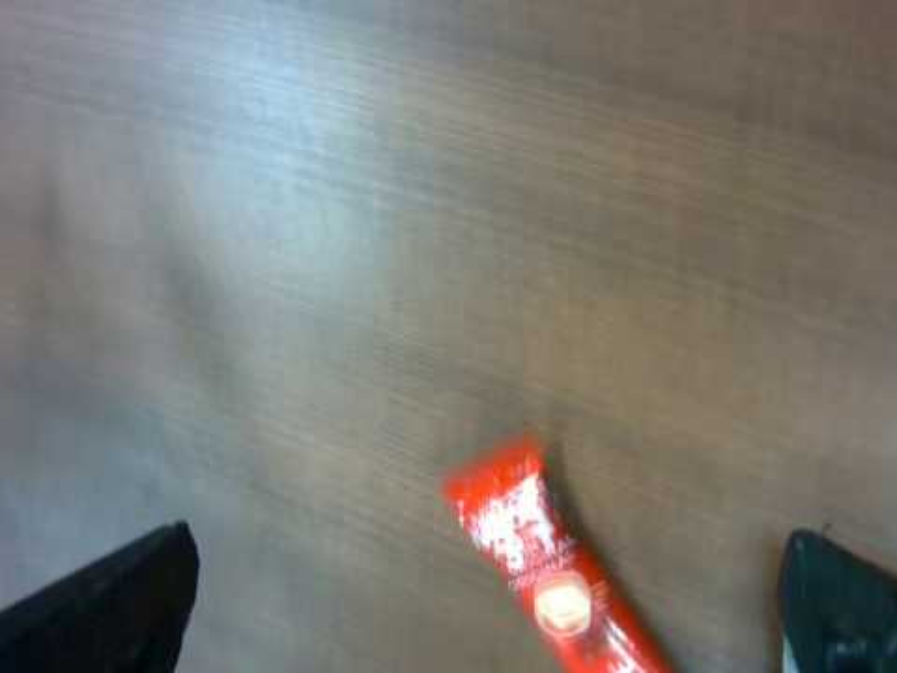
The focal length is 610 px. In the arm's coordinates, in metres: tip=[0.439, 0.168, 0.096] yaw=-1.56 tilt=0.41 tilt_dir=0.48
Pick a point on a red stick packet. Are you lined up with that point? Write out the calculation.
Red stick packet: at (496, 492)
Spot straight below the gripper: (551, 421)
Offset right in the picture: about -0.017 m
Offset up in the picture: about -0.022 m
Picture right, in the arm's axes = (cos(yaw), sin(yaw)) = (cos(-1.56), sin(-1.56)) = (0.011, -1.000)
Picture up, in the arm's axes = (-sin(yaw), cos(yaw)) = (1.000, 0.011)
Move = offset right * picture right + offset up * picture up = -0.017 * (0.011, -1.000) + (-0.022) * (1.000, 0.011) = (-0.022, 0.017) m
New position = tip + move = (0.439, 0.168) + (-0.022, 0.017) = (0.417, 0.185) m
Distance to move = sqrt((-0.022)^2 + 0.017^2) = 0.028 m
Lined up (within 0.02 m)? 0.028 >= 0.02, so no
